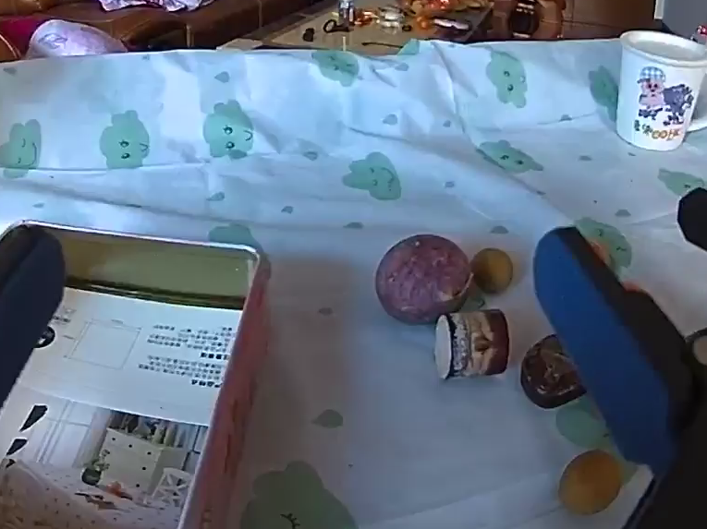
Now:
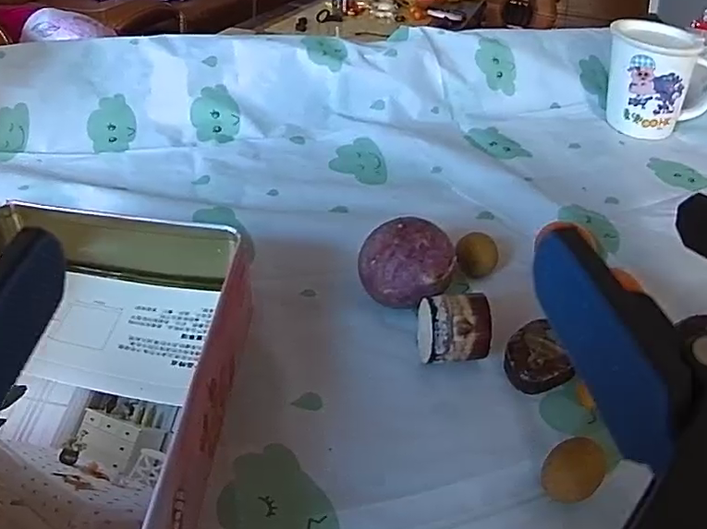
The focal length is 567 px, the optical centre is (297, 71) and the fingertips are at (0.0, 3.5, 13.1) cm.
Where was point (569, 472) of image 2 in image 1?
[586, 484]
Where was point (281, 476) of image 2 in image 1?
[303, 494]
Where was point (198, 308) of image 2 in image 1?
[216, 327]
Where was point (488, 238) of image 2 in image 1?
[502, 253]
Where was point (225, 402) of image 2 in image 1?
[246, 421]
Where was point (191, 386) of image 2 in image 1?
[215, 407]
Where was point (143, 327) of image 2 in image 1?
[162, 346]
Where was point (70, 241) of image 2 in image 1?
[82, 256]
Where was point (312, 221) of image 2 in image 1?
[327, 237]
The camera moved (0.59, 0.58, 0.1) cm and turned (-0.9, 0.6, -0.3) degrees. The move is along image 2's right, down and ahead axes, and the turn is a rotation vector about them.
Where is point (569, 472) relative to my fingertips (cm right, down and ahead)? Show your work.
In image 1: (586, 484)
Lens distortion: too large to triangulate
Depth by eye: about 15.4 cm
Right of the camera: about 10.2 cm
Down from the camera: about 15.0 cm
Offset = (right, down, depth) - fingertips = (10.2, 15.0, 15.4) - (0.0, 3.5, 13.1) = (10.2, 11.5, 2.3) cm
Would closing now pinch that exact spot? no
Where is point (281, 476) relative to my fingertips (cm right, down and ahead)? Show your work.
In image 1: (303, 494)
Lens distortion: too large to triangulate
Depth by eye: about 17.9 cm
Right of the camera: about -0.6 cm
Down from the camera: about 15.8 cm
Offset = (right, down, depth) - fingertips = (-0.6, 15.8, 17.9) - (0.0, 3.5, 13.1) = (-0.6, 12.3, 4.8) cm
Would closing now pinch that exact spot? no
